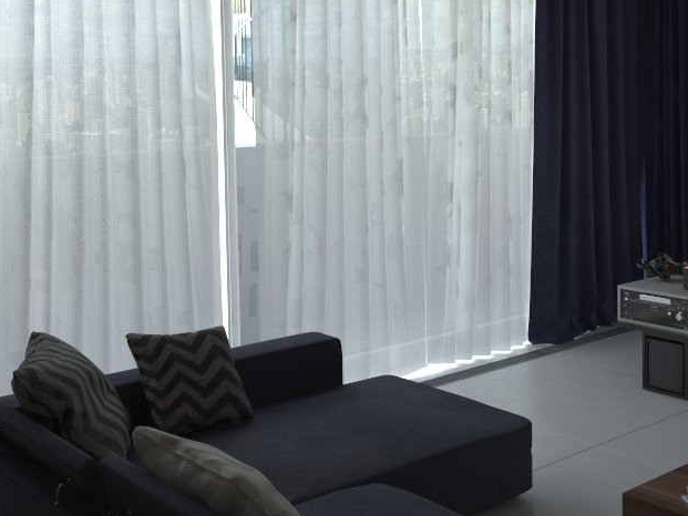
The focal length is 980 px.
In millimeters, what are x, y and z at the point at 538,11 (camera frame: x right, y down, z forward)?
(1160, -1462, 5748)

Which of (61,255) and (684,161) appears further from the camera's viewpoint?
(684,161)

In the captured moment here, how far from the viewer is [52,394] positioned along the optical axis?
293cm

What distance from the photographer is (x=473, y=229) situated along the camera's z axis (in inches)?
220

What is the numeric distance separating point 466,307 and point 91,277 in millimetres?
2313

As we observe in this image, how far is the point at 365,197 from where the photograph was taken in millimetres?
5001

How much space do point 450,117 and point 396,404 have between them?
6.49ft

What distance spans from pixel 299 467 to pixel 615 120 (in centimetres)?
395

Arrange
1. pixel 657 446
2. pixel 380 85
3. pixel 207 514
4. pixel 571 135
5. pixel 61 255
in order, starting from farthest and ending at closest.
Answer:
pixel 571 135 > pixel 380 85 > pixel 657 446 > pixel 61 255 > pixel 207 514

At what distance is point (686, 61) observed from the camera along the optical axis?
6.28m

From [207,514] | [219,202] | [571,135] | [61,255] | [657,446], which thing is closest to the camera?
[207,514]

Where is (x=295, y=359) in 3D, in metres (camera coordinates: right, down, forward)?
(-0.20, 0.41, 4.10)

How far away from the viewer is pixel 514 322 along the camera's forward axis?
596 cm

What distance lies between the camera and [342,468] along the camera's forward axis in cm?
329

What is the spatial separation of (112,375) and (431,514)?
52.7 inches

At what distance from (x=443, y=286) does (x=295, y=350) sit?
5.21ft

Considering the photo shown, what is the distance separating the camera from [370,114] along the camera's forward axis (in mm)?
5046

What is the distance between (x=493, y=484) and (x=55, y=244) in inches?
78.2

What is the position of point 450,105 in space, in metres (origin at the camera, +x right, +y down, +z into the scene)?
(0.58, -0.83, 5.32)

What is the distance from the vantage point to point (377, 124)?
504 centimetres

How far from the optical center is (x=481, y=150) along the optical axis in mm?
5614

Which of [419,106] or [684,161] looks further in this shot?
[684,161]

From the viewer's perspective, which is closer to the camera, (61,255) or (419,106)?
(61,255)
